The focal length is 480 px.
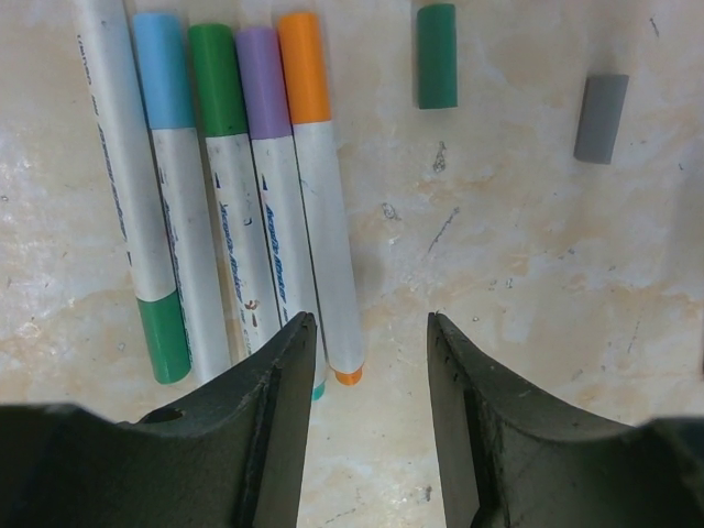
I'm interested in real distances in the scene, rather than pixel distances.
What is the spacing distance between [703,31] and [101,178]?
0.705 feet

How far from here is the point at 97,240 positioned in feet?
0.498

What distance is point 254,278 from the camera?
6.00 inches

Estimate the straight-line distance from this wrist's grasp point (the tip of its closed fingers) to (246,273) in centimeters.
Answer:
4.2

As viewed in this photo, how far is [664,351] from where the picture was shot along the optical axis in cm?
20.9

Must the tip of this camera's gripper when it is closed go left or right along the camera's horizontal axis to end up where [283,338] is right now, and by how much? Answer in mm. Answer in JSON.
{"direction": "left", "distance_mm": 23}

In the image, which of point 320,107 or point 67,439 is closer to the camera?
point 67,439

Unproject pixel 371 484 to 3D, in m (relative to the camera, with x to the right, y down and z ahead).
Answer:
(0.008, 0.093, 0.200)

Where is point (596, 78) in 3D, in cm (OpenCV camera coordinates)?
(8.5, -6.4, 16.1)

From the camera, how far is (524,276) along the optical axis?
184mm

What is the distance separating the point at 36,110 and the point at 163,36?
1.73 inches

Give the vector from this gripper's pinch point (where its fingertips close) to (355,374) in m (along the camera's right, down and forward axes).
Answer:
(-0.004, 0.021, 0.024)

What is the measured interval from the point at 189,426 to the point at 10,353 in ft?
0.421

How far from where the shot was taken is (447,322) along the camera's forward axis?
0.132 meters

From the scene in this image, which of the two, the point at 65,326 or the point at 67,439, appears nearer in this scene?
the point at 67,439

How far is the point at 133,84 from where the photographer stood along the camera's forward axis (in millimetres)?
134

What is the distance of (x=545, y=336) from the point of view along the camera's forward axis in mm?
194

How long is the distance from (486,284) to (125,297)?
128 millimetres

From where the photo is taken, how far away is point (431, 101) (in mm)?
150

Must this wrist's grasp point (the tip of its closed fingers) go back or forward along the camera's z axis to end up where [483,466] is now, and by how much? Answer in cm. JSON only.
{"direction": "back", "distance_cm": 7.9}

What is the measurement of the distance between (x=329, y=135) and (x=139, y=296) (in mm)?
78

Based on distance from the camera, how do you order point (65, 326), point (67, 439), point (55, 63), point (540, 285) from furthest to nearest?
point (540, 285), point (65, 326), point (55, 63), point (67, 439)

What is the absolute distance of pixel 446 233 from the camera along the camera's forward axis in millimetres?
173

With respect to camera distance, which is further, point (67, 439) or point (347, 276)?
point (347, 276)

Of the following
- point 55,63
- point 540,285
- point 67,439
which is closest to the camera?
point 67,439

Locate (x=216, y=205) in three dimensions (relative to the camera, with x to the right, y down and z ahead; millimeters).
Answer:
(-44, -19, 154)

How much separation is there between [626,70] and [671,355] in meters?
0.129
